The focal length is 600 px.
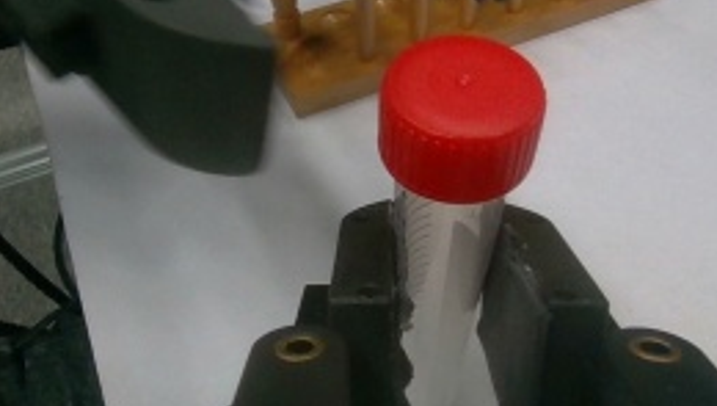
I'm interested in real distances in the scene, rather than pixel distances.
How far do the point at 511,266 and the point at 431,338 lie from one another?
0.025m

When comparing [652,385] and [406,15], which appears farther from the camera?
[406,15]

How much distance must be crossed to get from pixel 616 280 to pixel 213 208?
0.175m

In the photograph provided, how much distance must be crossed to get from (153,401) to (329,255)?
0.087 meters

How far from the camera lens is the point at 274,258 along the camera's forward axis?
0.254 m

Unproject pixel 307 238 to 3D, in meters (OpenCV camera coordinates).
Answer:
(-0.022, 0.016, 0.259)

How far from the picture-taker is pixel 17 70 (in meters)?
1.418

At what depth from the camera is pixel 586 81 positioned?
0.315 meters

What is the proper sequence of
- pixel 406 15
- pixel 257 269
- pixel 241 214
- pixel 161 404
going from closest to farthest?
1. pixel 161 404
2. pixel 257 269
3. pixel 241 214
4. pixel 406 15

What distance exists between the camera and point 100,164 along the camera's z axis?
298 mm

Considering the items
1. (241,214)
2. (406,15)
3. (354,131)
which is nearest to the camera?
(241,214)

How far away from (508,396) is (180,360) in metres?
0.167

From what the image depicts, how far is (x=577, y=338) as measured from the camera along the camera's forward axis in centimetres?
7.4

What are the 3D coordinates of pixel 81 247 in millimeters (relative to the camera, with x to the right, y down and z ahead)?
(-120, 19, 265)

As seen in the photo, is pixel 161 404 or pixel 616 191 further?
pixel 616 191

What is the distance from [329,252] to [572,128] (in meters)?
0.137

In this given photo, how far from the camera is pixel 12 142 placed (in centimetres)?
125.4

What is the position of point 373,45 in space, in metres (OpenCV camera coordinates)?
(0.008, -0.080, 0.310)

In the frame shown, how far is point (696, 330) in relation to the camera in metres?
0.218

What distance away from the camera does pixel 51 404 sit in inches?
11.08

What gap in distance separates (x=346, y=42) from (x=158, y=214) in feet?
0.437

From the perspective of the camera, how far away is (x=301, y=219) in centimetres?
26.6

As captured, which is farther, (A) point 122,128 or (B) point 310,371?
(A) point 122,128
